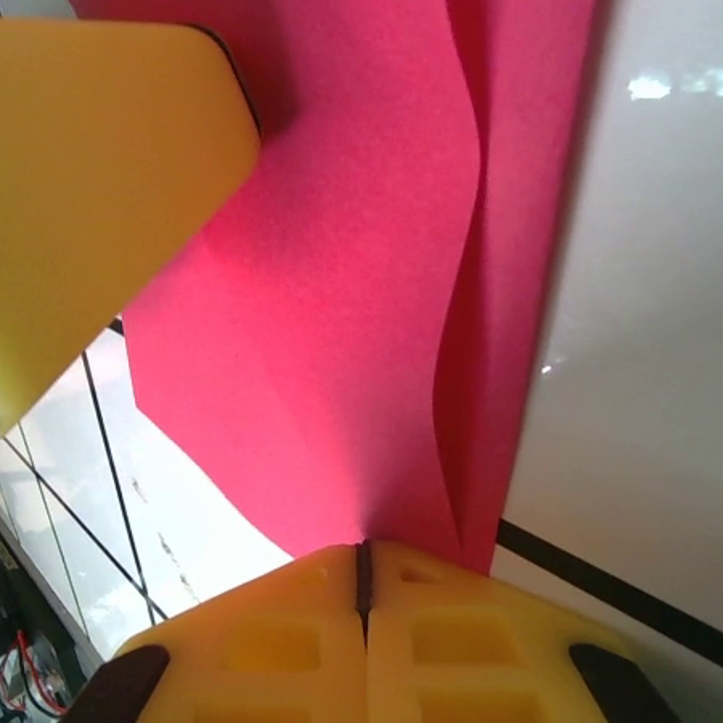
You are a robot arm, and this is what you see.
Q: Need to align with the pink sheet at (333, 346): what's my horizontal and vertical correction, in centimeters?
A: Move the gripper 0.5 centimeters left and 3.4 centimeters up.
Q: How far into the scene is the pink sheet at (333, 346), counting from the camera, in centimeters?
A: 8.4 centimeters from the camera.
